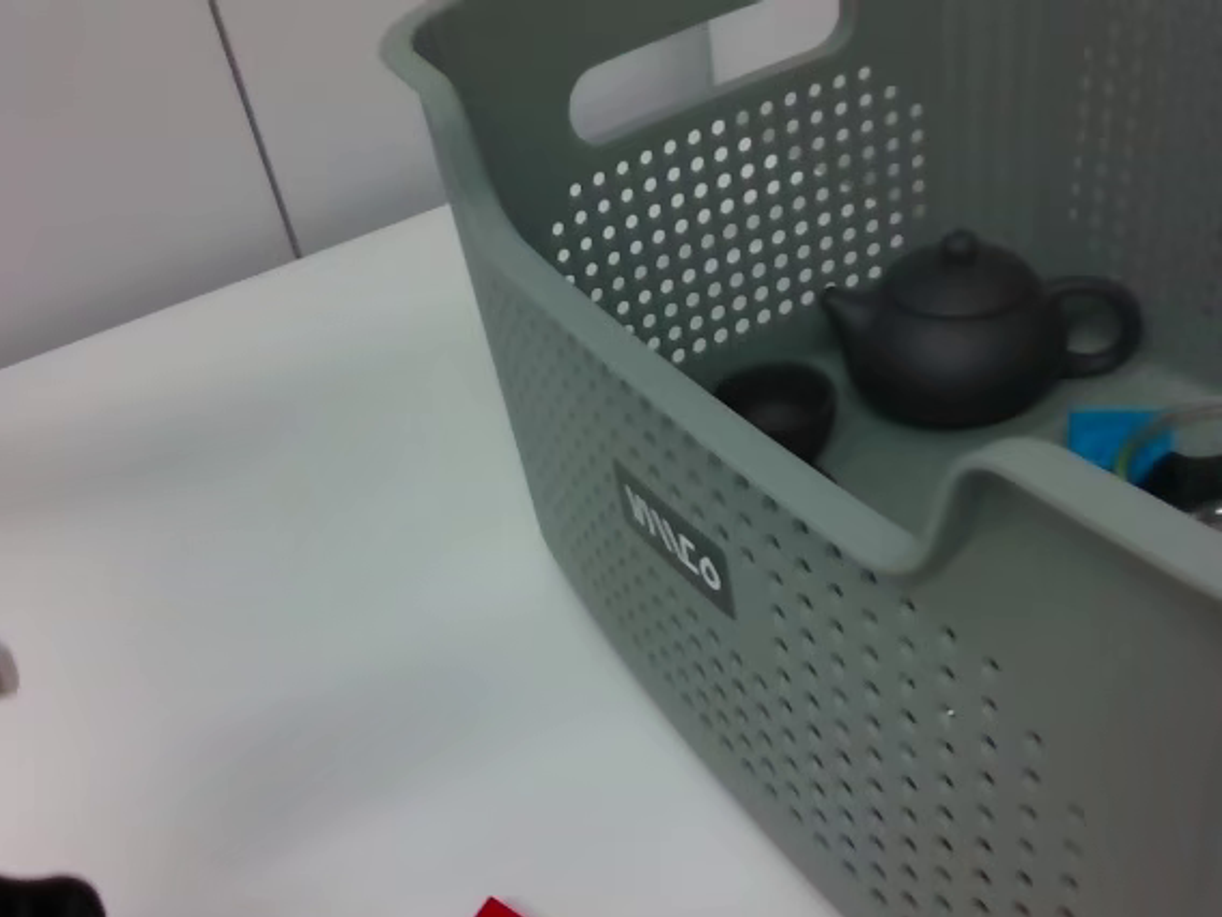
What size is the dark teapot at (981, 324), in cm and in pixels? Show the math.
Actual span ≈ 9.4 cm
Opposite edges: (856, 382), (1085, 277)
Span in the image = √((1085 - 856)² + (382 - 277)²) = 252 px
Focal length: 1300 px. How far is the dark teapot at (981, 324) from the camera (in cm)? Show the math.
Depth = focal length · actual span / span in the image = 1300 · 9.4 / 252 = 48.5 cm
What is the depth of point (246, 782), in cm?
43.6
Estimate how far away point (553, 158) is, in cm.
45.1
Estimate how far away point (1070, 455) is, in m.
0.187
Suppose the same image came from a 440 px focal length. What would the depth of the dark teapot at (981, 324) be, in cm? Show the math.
Depth = focal length · actual span / span in the image = 440 · 9.4 / 252 = 16.4 cm
